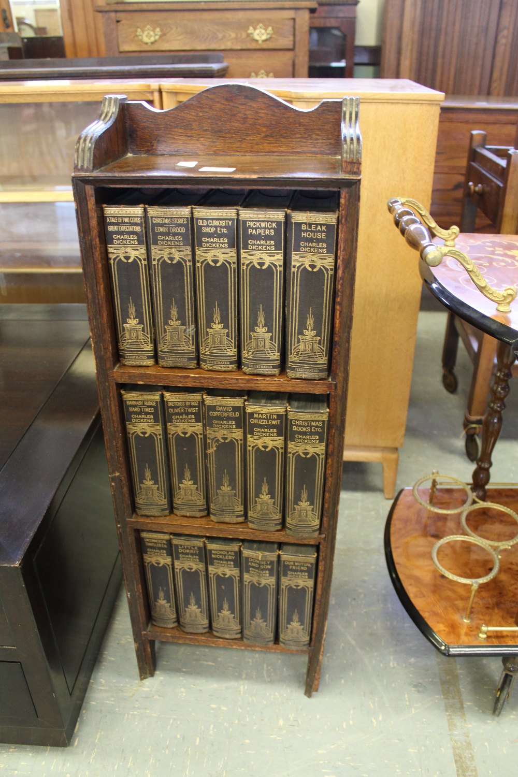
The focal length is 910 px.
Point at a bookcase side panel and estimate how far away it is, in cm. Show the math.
Location: (336, 422)
Edges: (309, 694), (351, 186)
Apparent size = √((351 − 309)² + (694 − 186)²) = 510 px
Physical size ≈ 62.5 cm
Distance from the camera = focal length × physical size ÷ apparent size = 910 × 62.5 ÷ 510 = 111.5 cm
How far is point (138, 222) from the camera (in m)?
1.062
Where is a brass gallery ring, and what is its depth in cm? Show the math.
Location: (466, 579)
Edges: (432, 548), (497, 571)
Apparent size = √((497 − 432)² + (571 − 548)²) = 69 px
Physical size ≈ 9.5 cm
Distance from the camera = focal length × physical size ÷ apparent size = 910 × 9.5 ÷ 69 = 125.3 cm
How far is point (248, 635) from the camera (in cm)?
132.1
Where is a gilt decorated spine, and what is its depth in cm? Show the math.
Location: (311, 285)
Edges: (306, 378), (314, 198)
Apparent size = √((314 − 306)² + (378 − 198)²) = 180 px
Physical size ≈ 21.1 cm
Distance from the camera = focal length × physical size ÷ apparent size = 910 × 21.1 ÷ 180 = 106.7 cm
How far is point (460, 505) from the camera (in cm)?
151.5
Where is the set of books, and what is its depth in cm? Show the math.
Location: (225, 279)
Edges: (110, 273), (331, 287)
Apparent size = √((331 − 110)² + (287 − 273)²) = 221 px
Physical size ≈ 26.3 cm
Distance from the camera = focal length × physical size ÷ apparent size = 910 × 26.3 ÷ 221 = 108.3 cm
